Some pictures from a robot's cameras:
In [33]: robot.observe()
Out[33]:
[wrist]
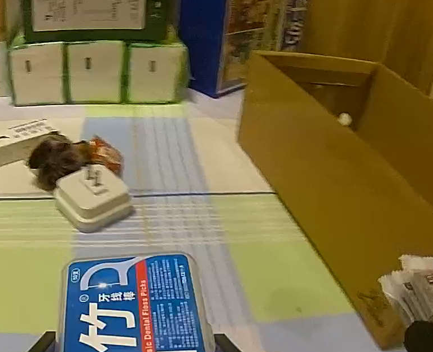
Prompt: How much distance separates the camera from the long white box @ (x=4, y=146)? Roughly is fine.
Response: About 438 millimeters

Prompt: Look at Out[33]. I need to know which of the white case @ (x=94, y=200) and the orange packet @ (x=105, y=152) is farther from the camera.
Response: The orange packet

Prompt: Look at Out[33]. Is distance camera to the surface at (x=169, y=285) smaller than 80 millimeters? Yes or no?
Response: No

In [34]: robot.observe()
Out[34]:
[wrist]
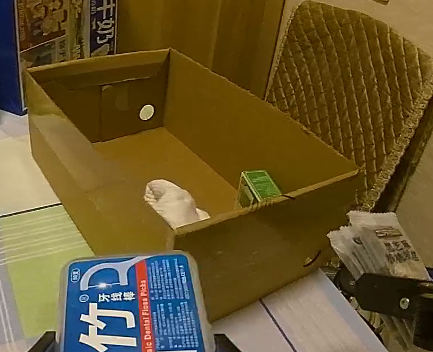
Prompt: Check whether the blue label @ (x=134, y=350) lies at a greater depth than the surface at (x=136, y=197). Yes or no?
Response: No

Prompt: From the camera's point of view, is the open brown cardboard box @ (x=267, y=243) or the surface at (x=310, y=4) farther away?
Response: The surface at (x=310, y=4)

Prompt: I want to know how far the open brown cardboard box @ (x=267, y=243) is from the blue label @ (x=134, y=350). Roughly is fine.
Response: About 230 millimeters

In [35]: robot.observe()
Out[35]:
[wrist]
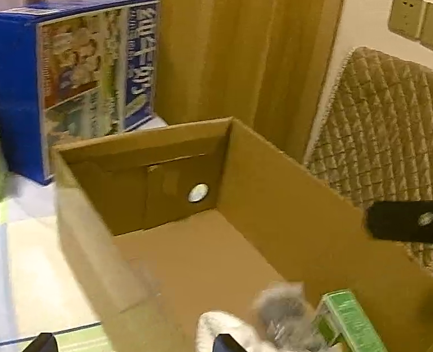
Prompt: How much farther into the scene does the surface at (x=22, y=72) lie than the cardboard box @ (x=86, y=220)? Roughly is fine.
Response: About 137 millimeters

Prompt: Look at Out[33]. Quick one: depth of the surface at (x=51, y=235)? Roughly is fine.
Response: About 373 millimeters

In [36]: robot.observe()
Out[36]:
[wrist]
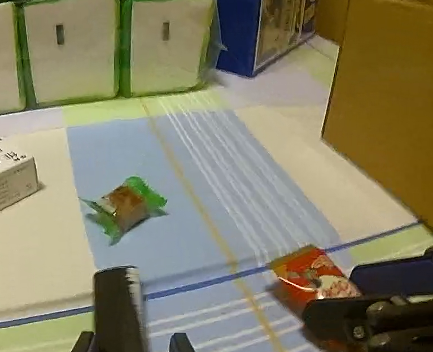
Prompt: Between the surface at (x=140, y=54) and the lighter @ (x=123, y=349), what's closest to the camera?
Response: The lighter @ (x=123, y=349)

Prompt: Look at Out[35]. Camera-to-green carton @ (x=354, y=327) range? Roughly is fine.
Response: About 343 millimeters

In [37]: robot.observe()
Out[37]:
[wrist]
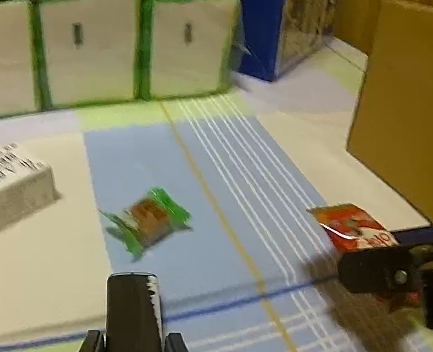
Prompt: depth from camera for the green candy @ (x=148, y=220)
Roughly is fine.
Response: About 218 millimeters

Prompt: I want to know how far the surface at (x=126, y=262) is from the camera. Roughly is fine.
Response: About 209 millimeters

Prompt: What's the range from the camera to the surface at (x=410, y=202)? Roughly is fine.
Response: About 292 millimeters

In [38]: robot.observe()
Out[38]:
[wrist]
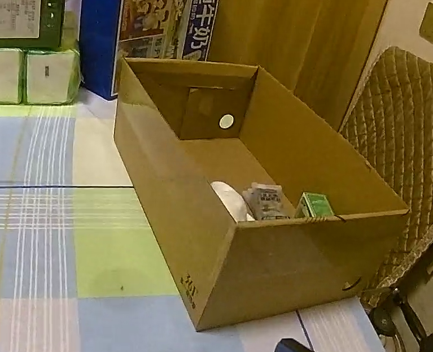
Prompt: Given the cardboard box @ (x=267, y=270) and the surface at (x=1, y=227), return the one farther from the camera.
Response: The surface at (x=1, y=227)

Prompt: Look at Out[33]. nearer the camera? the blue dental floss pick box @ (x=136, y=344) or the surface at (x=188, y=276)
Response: The blue dental floss pick box @ (x=136, y=344)

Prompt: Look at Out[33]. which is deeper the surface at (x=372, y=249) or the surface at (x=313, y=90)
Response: The surface at (x=313, y=90)

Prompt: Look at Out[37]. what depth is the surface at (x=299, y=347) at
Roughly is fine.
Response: About 182 millimeters

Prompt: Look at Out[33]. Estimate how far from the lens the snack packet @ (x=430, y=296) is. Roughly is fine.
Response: About 190 millimeters

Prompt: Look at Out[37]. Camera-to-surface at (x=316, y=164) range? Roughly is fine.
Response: About 316 millimeters

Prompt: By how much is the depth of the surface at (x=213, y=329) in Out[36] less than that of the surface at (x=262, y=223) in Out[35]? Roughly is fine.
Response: 300 millimeters

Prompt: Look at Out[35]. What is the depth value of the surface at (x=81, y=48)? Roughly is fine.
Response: About 511 millimeters

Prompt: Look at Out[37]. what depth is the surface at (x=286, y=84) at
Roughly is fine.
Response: About 439 millimeters

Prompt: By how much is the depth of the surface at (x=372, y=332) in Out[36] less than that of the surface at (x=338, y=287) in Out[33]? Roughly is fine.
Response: 242 millimeters

